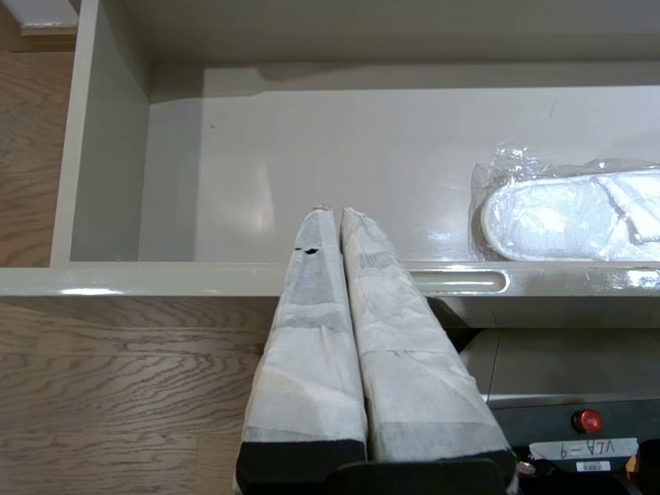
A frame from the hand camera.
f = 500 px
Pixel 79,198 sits 15.3 inches from the camera.
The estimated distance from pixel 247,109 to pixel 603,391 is 22.1 inches.
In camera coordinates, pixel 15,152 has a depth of 38.8 inches.
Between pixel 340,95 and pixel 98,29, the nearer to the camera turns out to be pixel 98,29.
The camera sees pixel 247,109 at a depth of 22.9 inches.
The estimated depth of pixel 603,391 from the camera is 25.9 inches.
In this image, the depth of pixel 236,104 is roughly 22.9 inches.
